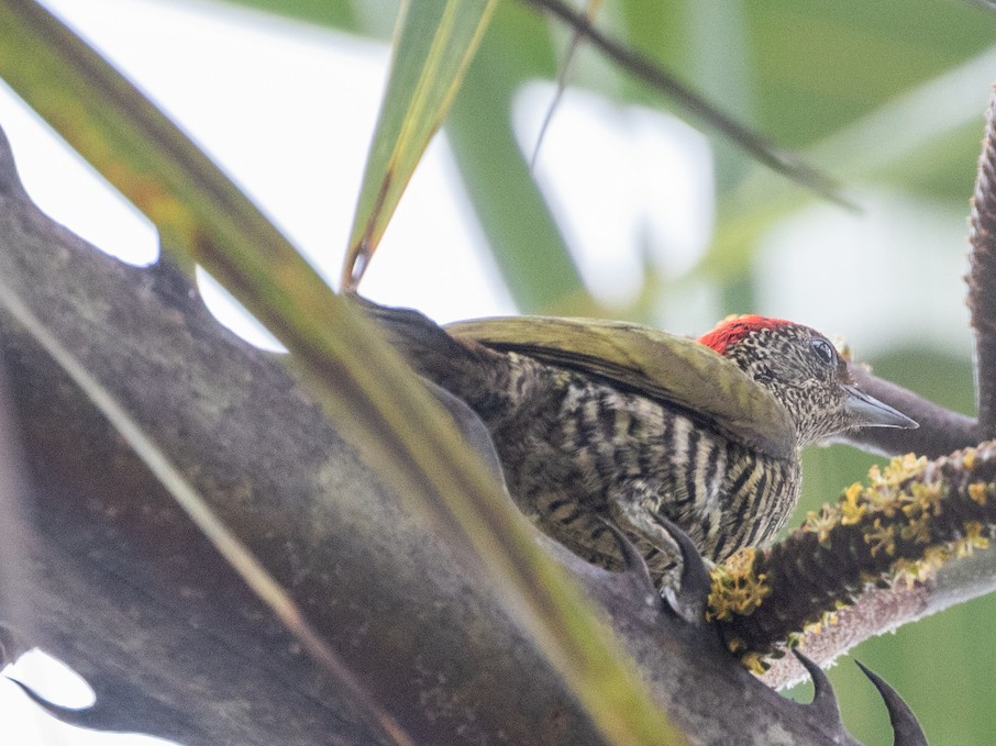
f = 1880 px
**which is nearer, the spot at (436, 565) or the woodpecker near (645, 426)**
the spot at (436, 565)

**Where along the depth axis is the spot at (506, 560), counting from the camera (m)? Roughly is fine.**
0.22 m

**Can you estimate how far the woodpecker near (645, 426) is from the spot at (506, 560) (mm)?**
225 mm

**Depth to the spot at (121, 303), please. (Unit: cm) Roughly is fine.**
28 cm

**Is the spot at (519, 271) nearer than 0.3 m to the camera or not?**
nope

